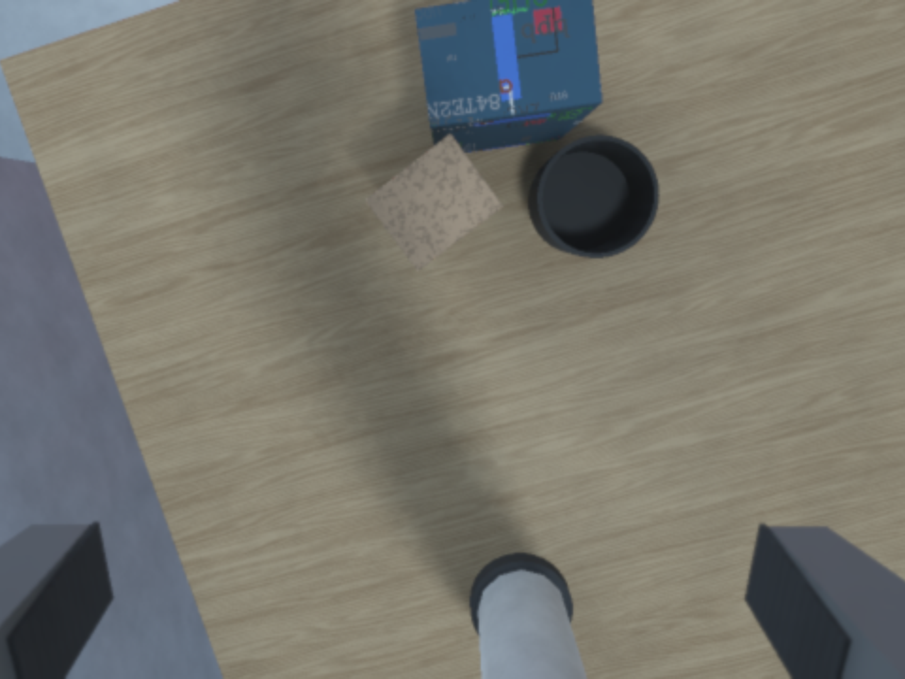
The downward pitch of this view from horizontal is 81 degrees.
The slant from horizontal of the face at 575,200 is 0 degrees.
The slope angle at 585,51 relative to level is 0 degrees.
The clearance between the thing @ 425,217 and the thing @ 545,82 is 8 millimetres.
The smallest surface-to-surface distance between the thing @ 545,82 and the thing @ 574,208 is 9 millimetres.
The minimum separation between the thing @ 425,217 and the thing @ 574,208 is 34 millimetres.
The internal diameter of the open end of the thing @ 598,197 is 81 millimetres.
